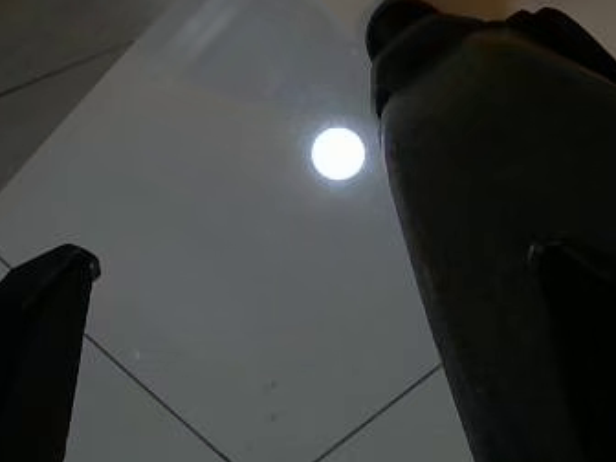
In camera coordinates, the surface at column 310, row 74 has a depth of 23.6 in.
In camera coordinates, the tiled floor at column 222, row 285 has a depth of 26.9 in.
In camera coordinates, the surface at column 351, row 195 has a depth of 25.4 in.
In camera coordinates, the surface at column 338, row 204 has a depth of 25.5 in.
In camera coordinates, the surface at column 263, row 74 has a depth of 23.7 in.
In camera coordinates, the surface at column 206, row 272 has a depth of 26.7 in.
